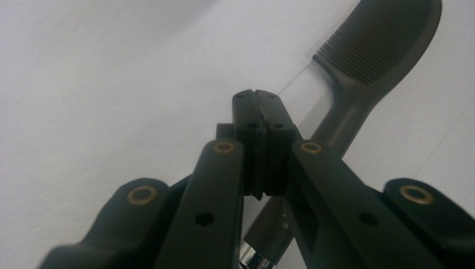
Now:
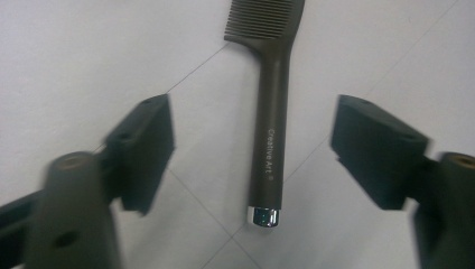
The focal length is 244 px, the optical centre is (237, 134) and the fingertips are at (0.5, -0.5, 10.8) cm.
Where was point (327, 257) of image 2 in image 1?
out of view
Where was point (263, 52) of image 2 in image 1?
[345, 90]
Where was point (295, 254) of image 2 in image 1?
out of view
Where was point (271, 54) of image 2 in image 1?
[351, 96]
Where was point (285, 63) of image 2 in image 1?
[363, 112]
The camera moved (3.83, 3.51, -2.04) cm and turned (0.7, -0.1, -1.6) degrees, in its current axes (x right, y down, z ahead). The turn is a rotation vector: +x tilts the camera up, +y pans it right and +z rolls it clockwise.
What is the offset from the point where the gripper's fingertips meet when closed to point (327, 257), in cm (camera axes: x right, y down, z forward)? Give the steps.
In image 1: out of view, so can't triangulate
Estimated depth ~ 15.0 cm
Right of the camera = (x - centre x) * depth / focal length = (327 - 237) * 15.0 / 244 = 5.5 cm
Down from the camera = (y - centre y) * depth / focal length = (257 - 134) * 15.0 / 244 = 7.6 cm
From the fingertips = (right, down, depth) - fingertips = (5.5, 7.6, 15.0) - (0.5, -0.5, 10.8) = (5.0, 8.1, 4.2) cm
Is that point where the fingertips would close? no
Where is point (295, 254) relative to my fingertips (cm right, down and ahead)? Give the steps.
In image 1: out of view, so can't triangulate
Estimated depth ~ 14.8 cm
Right of the camera = (x - centre x) * depth / focal length = (295 - 237) * 14.8 / 244 = 3.5 cm
Down from the camera = (y - centre y) * depth / focal length = (254 - 134) * 14.8 / 244 = 7.3 cm
From the fingertips = (right, down, depth) - fingertips = (3.5, 7.3, 14.8) - (0.5, -0.5, 10.8) = (3.0, 7.8, 4.0) cm
Is that point where the fingertips would close? no
